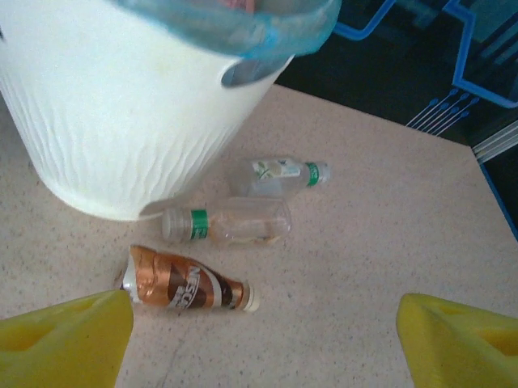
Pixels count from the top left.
**Suppose someone pokes the rippled white bin at 122,106 so it slides left in the picture; does it go toward the centre or away from the centre of the frame?**
away from the centre

**With equal real widths, which would appear wider in the image: the pale-blue liner or the brown-labelled bottle at 190,289?**
the pale-blue liner

**Which half of the photo should I crop off to keep the part of the rippled white bin at 122,106, right or left?**
right

